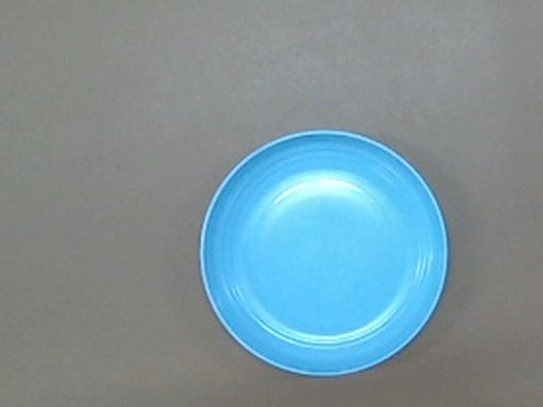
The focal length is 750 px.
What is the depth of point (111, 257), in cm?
61.9
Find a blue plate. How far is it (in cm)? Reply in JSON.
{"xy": [321, 245], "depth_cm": 61.7}
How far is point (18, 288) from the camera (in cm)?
61.8
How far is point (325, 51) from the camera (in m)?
0.614
